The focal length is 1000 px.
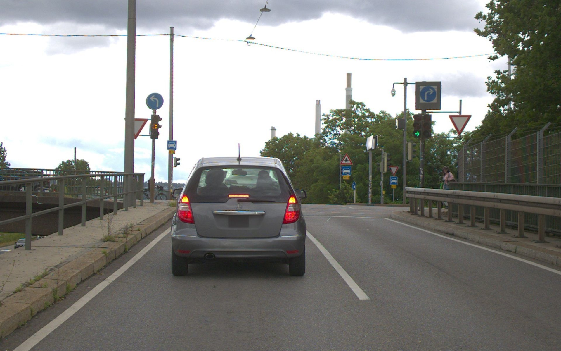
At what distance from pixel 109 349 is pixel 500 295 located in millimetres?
5234

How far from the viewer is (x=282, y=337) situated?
27.9 ft

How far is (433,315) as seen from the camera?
9.97 meters

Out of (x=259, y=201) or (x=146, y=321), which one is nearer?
(x=146, y=321)

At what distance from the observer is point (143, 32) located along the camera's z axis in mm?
31858

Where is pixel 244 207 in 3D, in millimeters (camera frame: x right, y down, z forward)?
(-418, 436, 12366)

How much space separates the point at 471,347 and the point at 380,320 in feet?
4.84

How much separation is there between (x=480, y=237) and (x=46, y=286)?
1154cm

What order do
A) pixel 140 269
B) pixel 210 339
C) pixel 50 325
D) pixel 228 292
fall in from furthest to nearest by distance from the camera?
pixel 140 269
pixel 228 292
pixel 50 325
pixel 210 339

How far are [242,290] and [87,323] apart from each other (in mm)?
3026

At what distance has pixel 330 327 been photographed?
9.12 metres

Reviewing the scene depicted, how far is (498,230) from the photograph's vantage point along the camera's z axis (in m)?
21.2

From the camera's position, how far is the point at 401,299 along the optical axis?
36.4 feet

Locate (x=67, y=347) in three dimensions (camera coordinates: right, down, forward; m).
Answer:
(-1.69, 1.40, 8.04)

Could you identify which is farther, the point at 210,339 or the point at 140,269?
the point at 140,269

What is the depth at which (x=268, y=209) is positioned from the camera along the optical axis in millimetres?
12369

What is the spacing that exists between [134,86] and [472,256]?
692 inches

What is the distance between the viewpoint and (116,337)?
334 inches

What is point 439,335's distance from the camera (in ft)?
28.8

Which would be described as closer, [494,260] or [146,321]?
[146,321]

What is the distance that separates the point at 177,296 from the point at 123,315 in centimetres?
151

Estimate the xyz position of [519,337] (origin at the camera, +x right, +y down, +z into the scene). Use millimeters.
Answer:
(2107, 1431, 8736)

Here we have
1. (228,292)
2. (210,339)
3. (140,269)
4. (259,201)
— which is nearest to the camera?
(210,339)
